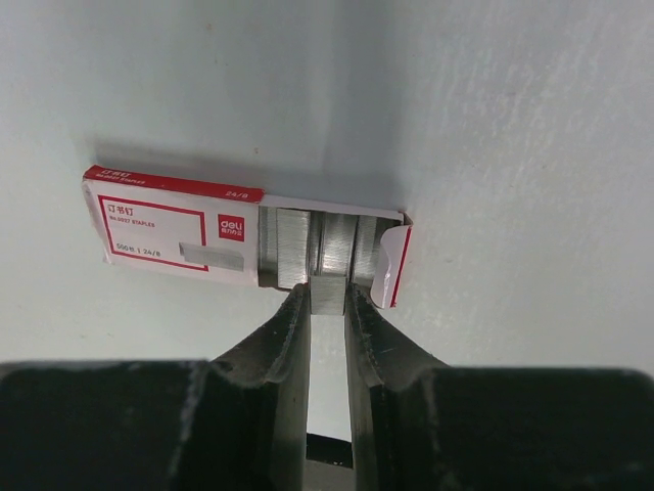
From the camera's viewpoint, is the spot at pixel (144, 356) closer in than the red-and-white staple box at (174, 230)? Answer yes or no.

No

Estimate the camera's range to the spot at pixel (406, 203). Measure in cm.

14.3cm

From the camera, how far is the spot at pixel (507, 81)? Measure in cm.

11.7cm

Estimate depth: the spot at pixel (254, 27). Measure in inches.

4.7in

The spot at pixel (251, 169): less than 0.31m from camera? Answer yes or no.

Yes

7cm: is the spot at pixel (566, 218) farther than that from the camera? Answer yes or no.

Yes

